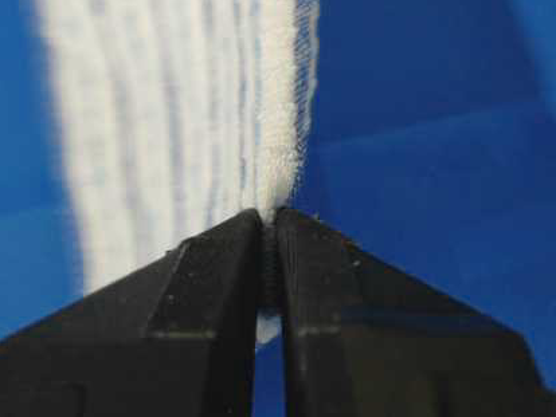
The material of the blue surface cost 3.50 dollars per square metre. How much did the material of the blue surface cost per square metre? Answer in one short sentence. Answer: It cost 3.50 dollars per square metre.
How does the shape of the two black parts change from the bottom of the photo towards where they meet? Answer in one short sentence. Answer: They taper, getting narrower towards where they meet.
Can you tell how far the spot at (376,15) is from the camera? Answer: Around 31.1 cm.
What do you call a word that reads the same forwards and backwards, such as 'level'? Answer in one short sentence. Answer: It is called a palindrome.
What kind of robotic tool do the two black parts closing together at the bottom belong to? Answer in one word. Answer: Gripper
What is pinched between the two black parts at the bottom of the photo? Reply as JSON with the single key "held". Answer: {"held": "white striped cloth"}
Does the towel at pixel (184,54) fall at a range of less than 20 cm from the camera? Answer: No
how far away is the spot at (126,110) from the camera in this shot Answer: About 30.3 cm from the camera.
